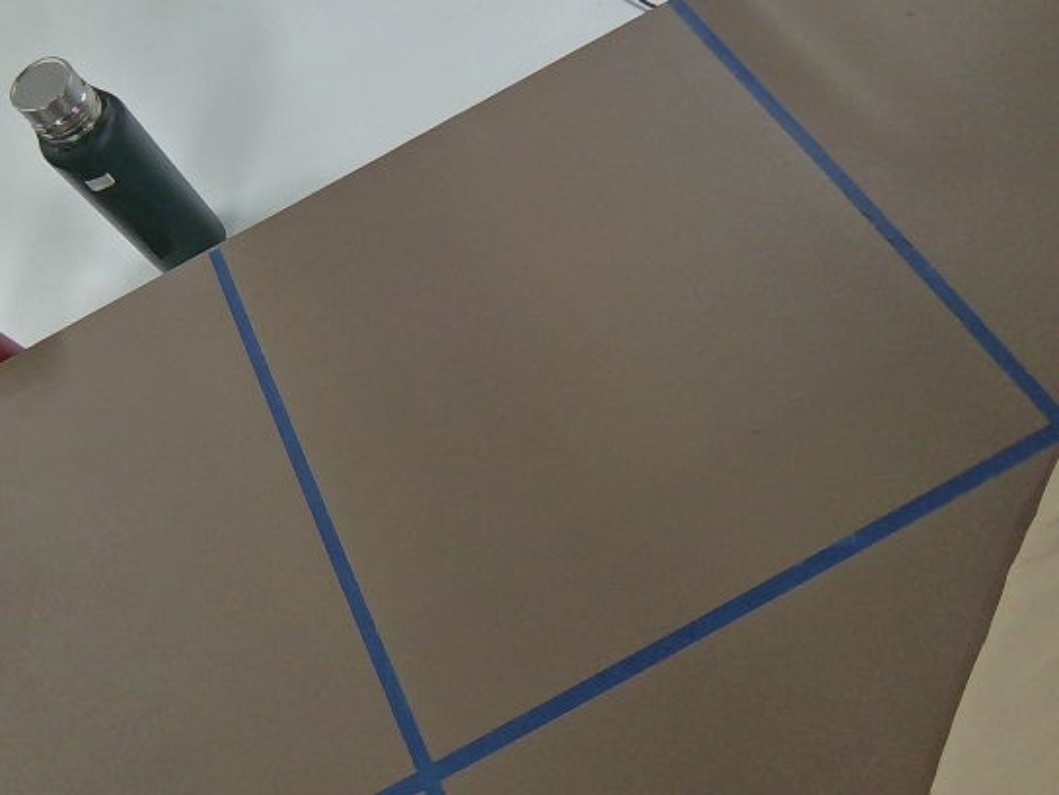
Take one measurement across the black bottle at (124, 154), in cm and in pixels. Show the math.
Real size ≈ 6.6 cm
Edges: (80, 191), (148, 135)
Apparent size = sqrt((148 - 80)^2 + (191 - 135)^2) = 88 px
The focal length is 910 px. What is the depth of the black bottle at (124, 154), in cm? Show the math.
Depth = focal length * real size / apparent size = 910 * 6.6 / 88 = 68.2 cm
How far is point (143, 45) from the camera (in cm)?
95.8
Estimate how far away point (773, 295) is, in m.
0.569
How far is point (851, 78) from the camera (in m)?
0.624
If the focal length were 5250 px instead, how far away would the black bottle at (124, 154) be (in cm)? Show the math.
Depth = focal length * real size / apparent size = 5250 * 6.6 / 88 = 393.8 cm
